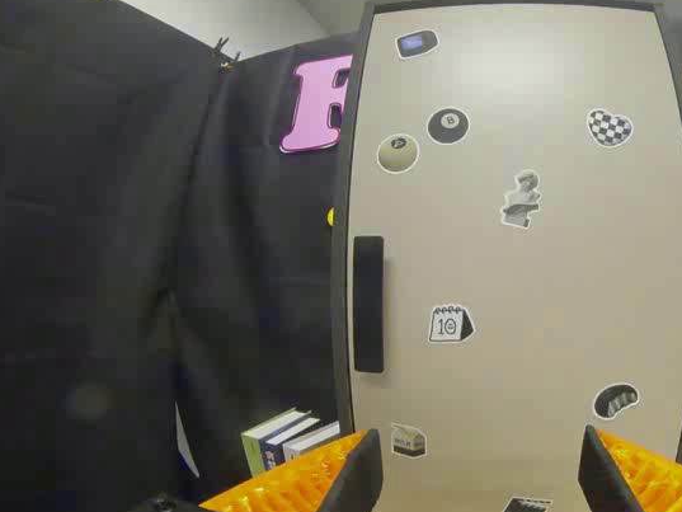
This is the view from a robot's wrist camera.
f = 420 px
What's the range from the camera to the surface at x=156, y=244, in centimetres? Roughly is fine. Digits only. 110
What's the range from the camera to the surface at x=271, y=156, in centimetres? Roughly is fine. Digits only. 113
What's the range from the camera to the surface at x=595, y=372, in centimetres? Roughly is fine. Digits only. 33
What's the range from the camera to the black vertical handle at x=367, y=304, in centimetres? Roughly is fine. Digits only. 41
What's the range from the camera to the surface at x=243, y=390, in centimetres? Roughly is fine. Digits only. 101
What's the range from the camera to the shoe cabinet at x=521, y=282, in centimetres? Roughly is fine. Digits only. 36
